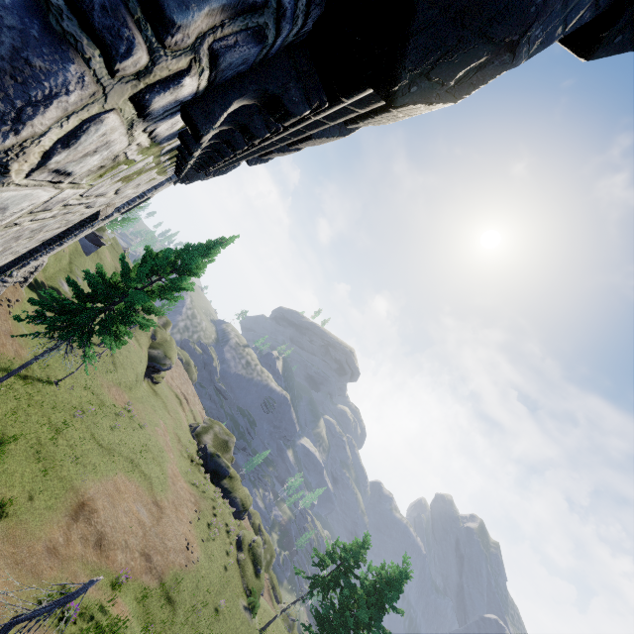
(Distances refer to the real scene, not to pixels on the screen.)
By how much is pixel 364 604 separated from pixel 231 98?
34.2 meters

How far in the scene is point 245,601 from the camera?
27484 millimetres

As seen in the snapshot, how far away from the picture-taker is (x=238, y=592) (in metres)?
27.4

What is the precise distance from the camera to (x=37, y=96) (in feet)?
3.57

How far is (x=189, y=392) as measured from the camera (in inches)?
2874

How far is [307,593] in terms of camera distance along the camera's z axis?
29.1 meters

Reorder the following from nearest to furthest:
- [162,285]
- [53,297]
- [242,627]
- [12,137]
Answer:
[12,137], [53,297], [162,285], [242,627]

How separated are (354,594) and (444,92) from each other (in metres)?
35.1

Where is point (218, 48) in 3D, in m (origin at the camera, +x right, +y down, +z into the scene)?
(-0.43, -1.16, 1.37)

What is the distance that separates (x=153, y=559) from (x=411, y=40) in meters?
28.7

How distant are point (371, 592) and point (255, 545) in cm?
1290

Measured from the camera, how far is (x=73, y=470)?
1902cm

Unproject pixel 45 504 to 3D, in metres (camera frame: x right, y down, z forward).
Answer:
(-13.62, 9.40, 15.88)

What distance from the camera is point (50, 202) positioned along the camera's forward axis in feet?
7.80

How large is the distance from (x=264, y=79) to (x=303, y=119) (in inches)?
27.2

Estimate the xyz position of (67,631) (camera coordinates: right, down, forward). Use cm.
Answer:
(-1018, 1285, 1295)

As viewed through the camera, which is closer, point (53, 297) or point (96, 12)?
point (96, 12)

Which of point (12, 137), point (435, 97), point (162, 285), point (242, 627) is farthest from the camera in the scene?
point (242, 627)

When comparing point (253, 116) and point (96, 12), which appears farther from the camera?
point (253, 116)

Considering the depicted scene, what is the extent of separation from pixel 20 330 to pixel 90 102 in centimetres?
2822

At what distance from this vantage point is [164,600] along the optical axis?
20281mm

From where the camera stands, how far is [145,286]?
17328mm

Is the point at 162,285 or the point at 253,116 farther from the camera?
the point at 162,285
